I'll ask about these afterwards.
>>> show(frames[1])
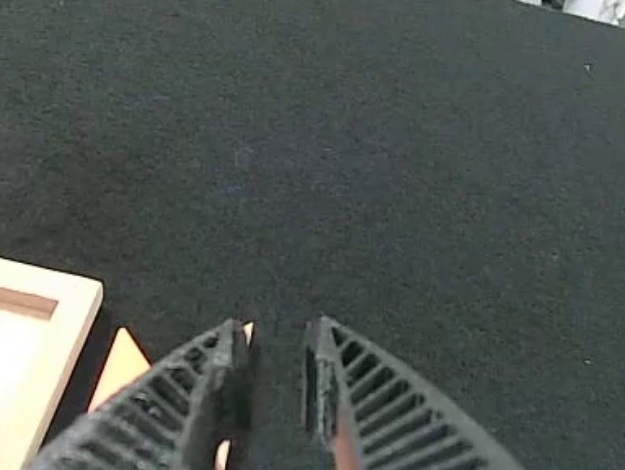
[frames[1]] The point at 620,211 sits 0.29 m from the camera.
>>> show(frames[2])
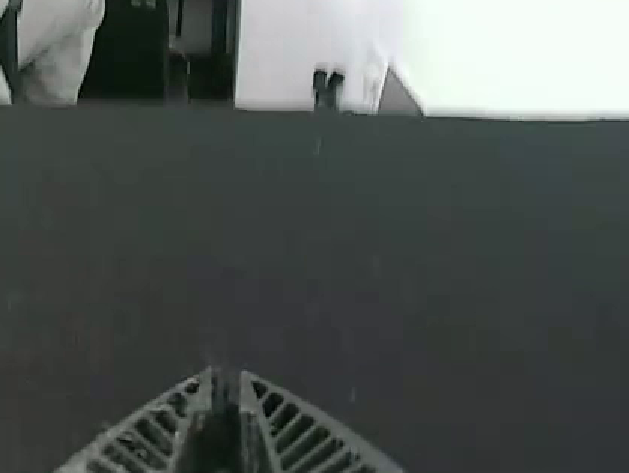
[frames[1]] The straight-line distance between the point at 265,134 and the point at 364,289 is 0.08 m.
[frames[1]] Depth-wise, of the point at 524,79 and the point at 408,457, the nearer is the point at 408,457.
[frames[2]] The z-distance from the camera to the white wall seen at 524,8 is 1.06 m.
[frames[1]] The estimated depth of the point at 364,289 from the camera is 0.25 m.
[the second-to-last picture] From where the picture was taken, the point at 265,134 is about 0.28 m away.
